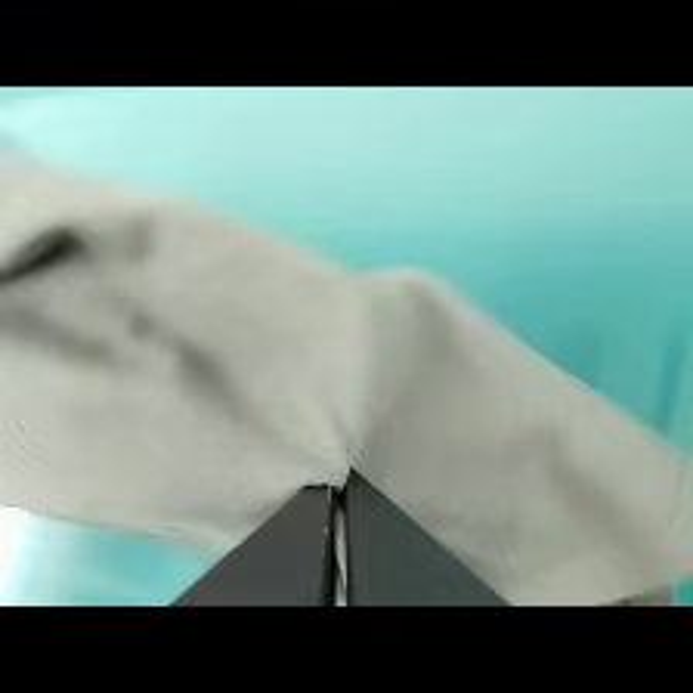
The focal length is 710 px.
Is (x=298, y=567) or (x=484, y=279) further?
(x=484, y=279)

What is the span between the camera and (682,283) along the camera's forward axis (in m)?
0.434

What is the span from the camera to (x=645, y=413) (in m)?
0.423

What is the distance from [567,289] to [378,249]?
0.130m

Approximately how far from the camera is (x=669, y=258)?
44.1 centimetres

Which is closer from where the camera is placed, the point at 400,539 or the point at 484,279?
the point at 400,539

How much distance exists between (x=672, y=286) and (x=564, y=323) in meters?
0.065

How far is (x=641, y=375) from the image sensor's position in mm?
430

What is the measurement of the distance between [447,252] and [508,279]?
47mm

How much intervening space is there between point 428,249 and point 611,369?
0.477 feet

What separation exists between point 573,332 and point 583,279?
0.036 meters

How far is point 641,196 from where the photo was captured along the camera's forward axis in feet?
1.493

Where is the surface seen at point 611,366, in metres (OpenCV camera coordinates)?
(0.192, -0.011, 0.439)

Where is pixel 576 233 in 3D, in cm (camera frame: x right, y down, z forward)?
(18.3, -10.0, 46.9)

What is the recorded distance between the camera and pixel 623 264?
1.482ft

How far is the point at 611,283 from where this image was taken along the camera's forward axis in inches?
17.82

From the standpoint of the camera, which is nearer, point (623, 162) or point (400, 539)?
point (400, 539)

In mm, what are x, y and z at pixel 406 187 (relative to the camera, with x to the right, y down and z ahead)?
(76, -142, 509)

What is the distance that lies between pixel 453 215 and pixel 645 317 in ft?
0.473

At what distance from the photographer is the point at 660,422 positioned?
418 mm

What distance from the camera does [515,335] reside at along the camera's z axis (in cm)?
46.6
